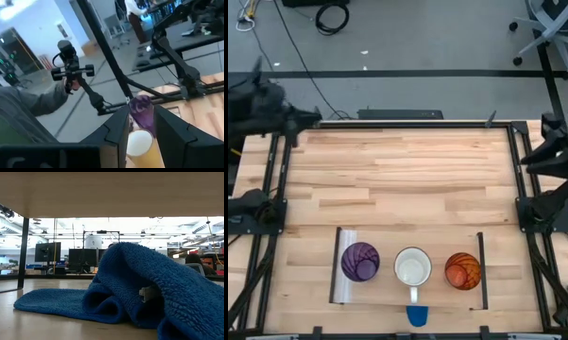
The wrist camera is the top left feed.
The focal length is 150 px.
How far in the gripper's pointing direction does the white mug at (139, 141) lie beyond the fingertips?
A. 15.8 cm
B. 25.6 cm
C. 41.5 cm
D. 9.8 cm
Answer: B. 25.6 cm
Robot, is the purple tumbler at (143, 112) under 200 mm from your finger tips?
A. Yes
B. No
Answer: B. No
